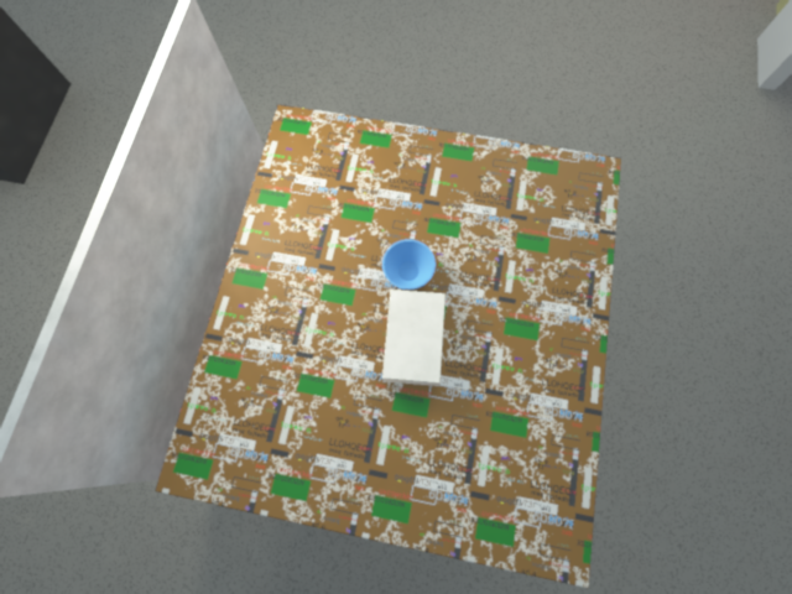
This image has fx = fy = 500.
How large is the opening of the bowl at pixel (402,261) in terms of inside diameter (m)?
0.106 m

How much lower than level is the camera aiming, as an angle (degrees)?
73°

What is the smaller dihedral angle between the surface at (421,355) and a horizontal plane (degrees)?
0°

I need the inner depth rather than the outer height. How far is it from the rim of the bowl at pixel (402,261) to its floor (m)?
0.046 m

